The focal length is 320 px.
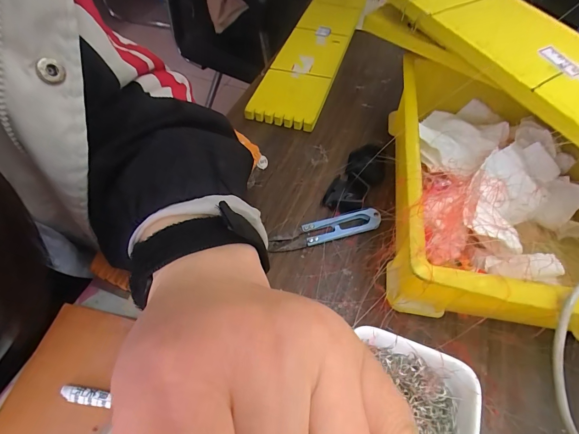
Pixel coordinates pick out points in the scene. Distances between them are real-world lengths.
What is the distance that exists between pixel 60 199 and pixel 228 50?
2.575ft

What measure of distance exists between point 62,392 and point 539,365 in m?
0.324

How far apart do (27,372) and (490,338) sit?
325 mm

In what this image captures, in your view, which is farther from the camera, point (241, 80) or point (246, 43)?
point (241, 80)

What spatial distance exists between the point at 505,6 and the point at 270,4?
465mm

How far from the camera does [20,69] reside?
168 millimetres

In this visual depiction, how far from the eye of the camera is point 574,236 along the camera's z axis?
264 mm

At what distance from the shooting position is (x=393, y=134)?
345 mm

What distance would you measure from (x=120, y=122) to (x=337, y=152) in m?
0.205

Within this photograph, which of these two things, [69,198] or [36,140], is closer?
[36,140]

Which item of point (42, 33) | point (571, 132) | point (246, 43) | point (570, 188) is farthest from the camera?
point (246, 43)

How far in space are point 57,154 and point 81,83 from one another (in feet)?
0.147

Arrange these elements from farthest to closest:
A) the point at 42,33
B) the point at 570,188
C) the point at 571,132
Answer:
the point at 570,188 → the point at 571,132 → the point at 42,33

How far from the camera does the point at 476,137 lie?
11.39 inches

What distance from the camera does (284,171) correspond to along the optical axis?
12.88 inches

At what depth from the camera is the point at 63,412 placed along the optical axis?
205 millimetres

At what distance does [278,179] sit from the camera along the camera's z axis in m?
0.321

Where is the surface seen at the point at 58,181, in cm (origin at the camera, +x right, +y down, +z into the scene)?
(-14.4, -2.2, 20.0)

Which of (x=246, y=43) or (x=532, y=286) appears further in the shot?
(x=246, y=43)

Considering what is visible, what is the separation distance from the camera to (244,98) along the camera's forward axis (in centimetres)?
41.3

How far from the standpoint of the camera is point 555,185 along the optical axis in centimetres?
27.2

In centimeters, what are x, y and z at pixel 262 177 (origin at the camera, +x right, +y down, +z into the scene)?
(-2.8, -4.0, 32.3)

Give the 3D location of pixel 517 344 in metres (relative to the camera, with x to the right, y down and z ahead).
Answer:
(0.165, 0.092, 0.233)
